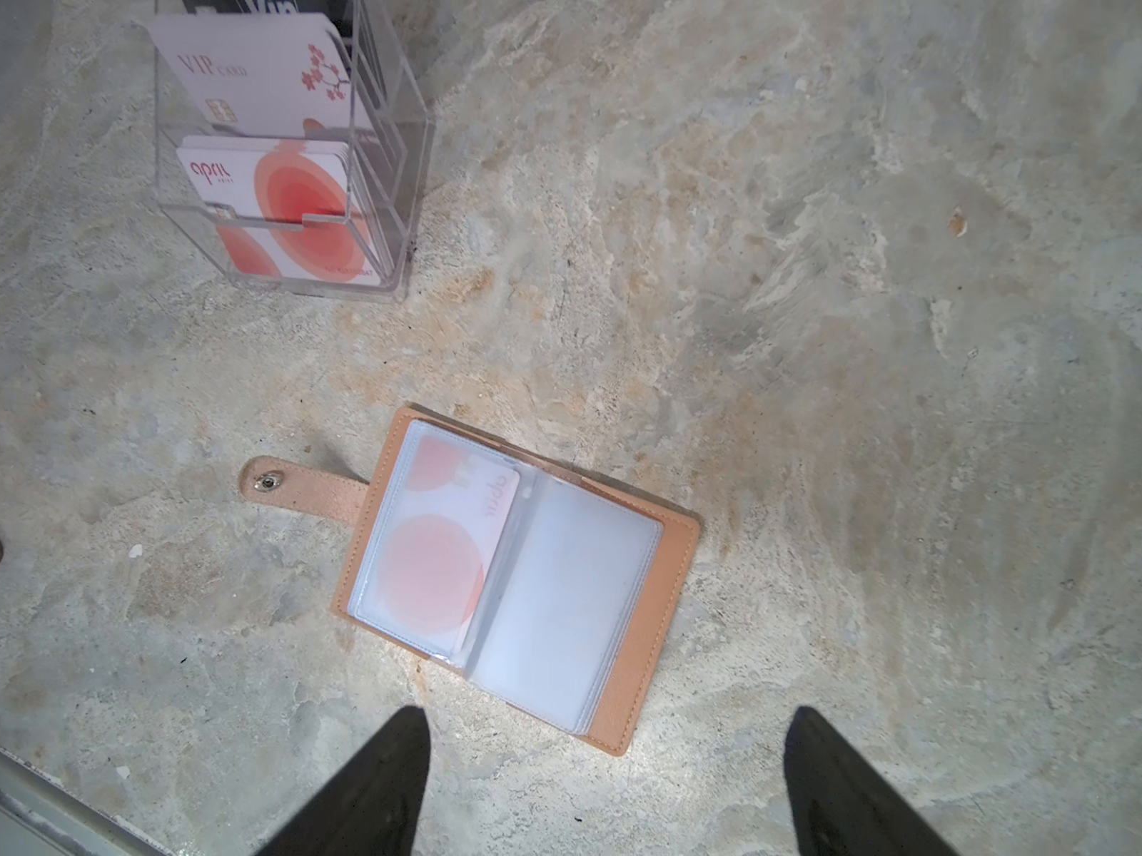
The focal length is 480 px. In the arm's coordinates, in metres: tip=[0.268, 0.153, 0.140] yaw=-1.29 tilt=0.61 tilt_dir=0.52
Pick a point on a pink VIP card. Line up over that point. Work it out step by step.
Pink VIP card: pixel (262, 75)
Going straight down, the gripper lands at: (647, 612)
Error right in the picture ≈ -0.163 m
Error up in the picture ≈ 0.217 m
Picture right, in the arm's axes = (cos(yaw), sin(yaw)) = (cos(-1.29), sin(-1.29)) = (0.277, -0.961)
Picture up, in the arm's axes = (-sin(yaw), cos(yaw)) = (0.961, 0.277)
Move = error right * picture right + error up * picture up = -0.163 * (0.277, -0.961) + 0.217 * (0.961, 0.277) = (0.163, 0.217) m
Target = tip + move = (0.268, 0.153) + (0.163, 0.217) = (0.431, 0.370) m
Distance to move = sqrt(0.163^2 + 0.217^2) = 0.271 m
Lined up before moving (within 0.02 m)? 0.271 >= 0.02, so no
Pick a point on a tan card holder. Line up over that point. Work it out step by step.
Tan card holder: pixel (529, 590)
Going straight down, the gripper lands at: (647, 612)
Error right in the picture ≈ -0.057 m
Error up in the picture ≈ 0.007 m
Picture right, in the arm's axes = (cos(yaw), sin(yaw)) = (cos(-1.29), sin(-1.29)) = (0.277, -0.961)
Picture up, in the arm's axes = (-sin(yaw), cos(yaw)) = (0.961, 0.277)
Move = error right * picture right + error up * picture up = -0.057 * (0.277, -0.961) + 0.007 * (0.961, 0.277) = (-0.009, 0.057) m
Target = tip + move = (0.268, 0.153) + (-0.009, 0.057) = (0.259, 0.210) m
Distance to move = sqrt((-0.009)^2 + 0.057^2) = 0.058 m
Lined up before moving (within 0.02 m)? 0.058 >= 0.02, so no
